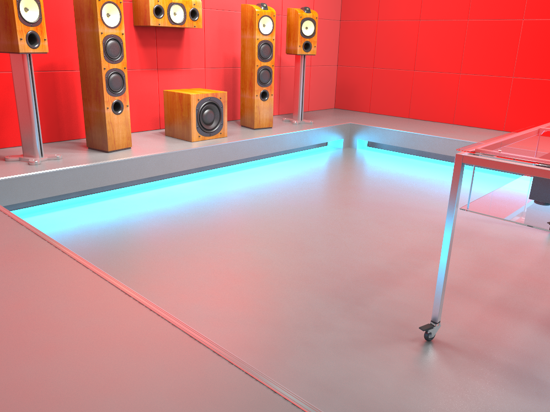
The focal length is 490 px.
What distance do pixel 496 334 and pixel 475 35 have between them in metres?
3.71

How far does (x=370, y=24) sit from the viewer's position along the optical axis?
5.38 m

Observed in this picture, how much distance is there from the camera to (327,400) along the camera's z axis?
143cm

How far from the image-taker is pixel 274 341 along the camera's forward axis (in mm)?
1704

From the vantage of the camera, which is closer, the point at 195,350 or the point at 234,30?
the point at 195,350

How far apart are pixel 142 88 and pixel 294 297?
8.72 ft

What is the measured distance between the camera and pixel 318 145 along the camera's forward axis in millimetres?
4920

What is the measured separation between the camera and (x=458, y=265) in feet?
7.69

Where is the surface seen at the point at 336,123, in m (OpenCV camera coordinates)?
(0.61, -0.81, 4.81)

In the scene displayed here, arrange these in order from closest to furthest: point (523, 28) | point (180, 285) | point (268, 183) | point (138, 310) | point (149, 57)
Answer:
point (138, 310), point (180, 285), point (268, 183), point (149, 57), point (523, 28)

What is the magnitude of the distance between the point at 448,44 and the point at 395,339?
156 inches

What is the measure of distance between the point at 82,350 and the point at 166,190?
221 centimetres

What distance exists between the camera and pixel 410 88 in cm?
522

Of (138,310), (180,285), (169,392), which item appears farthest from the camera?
(180,285)

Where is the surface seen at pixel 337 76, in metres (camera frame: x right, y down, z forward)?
(0.74, -1.54, 5.82)

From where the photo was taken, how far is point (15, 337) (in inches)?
49.5

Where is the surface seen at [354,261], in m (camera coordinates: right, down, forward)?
(0.38, 0.27, 2.35)

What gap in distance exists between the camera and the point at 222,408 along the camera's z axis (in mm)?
1037

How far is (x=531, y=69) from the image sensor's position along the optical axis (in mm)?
4384

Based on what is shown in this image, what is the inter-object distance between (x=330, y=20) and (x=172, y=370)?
200 inches

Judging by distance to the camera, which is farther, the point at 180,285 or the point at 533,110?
the point at 533,110

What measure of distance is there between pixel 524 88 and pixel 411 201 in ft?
6.81

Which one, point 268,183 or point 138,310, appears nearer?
point 138,310
